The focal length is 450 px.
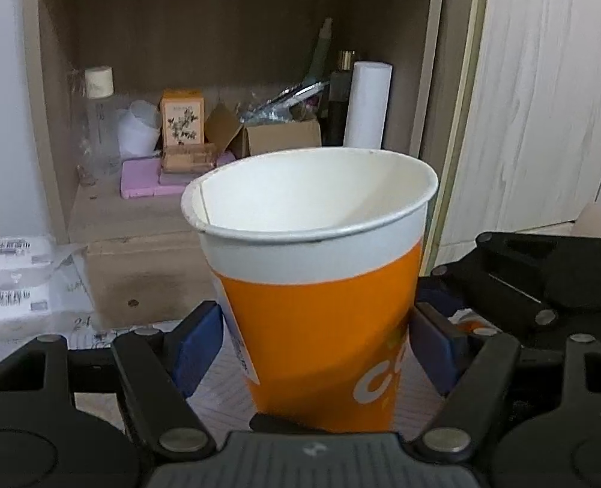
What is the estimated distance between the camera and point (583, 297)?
0.432 ft

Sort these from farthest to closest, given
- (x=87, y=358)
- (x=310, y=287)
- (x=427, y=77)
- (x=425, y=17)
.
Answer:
(x=427, y=77), (x=425, y=17), (x=310, y=287), (x=87, y=358)

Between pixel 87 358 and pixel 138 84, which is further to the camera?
pixel 138 84

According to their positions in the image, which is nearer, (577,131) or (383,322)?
(383,322)

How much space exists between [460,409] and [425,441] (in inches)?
0.42

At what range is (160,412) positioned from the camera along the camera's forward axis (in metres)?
0.069

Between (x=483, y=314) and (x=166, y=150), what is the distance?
0.573 meters

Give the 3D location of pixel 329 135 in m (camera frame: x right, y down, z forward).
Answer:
(0.046, -0.168, 0.683)

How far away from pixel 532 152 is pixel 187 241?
1.666 ft

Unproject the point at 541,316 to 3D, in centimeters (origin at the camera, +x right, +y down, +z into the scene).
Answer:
(8.1, 2.6, 13.5)

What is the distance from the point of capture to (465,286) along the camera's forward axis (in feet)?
0.569

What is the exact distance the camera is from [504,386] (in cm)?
7.3

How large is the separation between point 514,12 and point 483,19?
5.3 centimetres

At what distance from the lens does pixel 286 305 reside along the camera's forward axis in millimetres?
126

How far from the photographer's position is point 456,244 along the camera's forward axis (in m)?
0.643

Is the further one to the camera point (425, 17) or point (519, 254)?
point (425, 17)

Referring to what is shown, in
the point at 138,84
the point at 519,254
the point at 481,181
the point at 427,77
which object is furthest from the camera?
the point at 138,84

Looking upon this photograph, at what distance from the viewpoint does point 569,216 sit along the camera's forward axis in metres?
0.721

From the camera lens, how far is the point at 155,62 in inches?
26.46

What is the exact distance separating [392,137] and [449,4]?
21.6 cm

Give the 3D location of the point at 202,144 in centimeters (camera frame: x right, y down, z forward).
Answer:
(-15.2, -15.1, 66.5)

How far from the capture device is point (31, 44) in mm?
375

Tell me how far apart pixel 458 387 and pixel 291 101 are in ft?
2.285
